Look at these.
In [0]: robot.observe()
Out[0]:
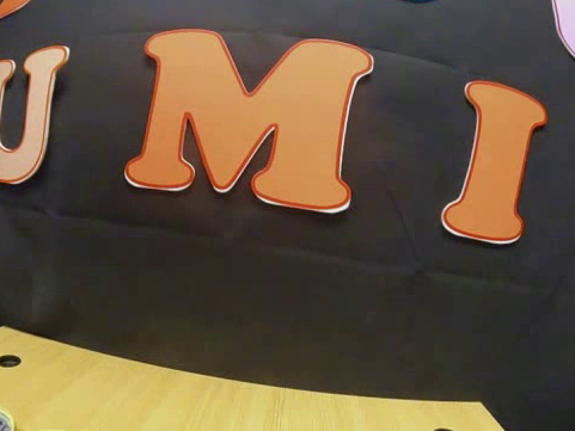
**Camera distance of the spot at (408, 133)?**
about 55.7 cm

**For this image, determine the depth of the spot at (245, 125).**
about 57.1 cm

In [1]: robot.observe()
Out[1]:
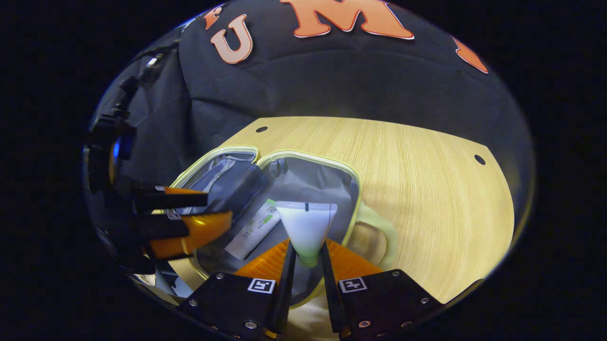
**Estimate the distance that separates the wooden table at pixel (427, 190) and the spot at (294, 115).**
about 56.5 cm

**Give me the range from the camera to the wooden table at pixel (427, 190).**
about 24.4 cm

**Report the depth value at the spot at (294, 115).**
about 60.0 cm

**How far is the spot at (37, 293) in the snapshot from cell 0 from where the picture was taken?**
about 62.8 cm

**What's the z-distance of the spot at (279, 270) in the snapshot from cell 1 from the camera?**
about 8.5 cm

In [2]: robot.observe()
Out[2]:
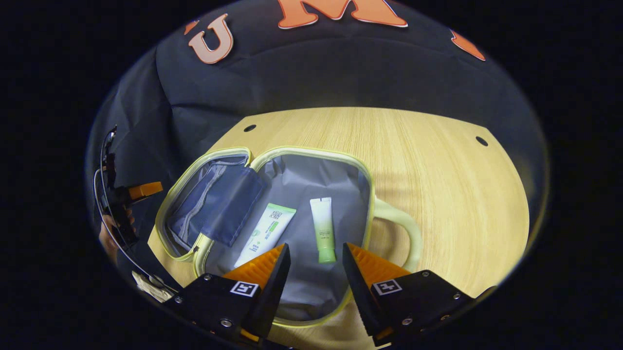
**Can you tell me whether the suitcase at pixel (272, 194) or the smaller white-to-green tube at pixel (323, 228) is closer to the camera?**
the smaller white-to-green tube

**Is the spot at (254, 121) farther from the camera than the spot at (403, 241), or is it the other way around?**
the spot at (254, 121)

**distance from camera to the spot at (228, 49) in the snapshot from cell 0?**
about 56.6 cm

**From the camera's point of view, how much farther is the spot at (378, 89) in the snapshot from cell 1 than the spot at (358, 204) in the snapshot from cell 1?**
about 16.9 cm

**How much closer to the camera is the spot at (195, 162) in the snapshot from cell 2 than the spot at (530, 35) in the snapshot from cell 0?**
21.5 cm

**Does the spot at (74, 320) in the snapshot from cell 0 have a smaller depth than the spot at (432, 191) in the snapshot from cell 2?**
no

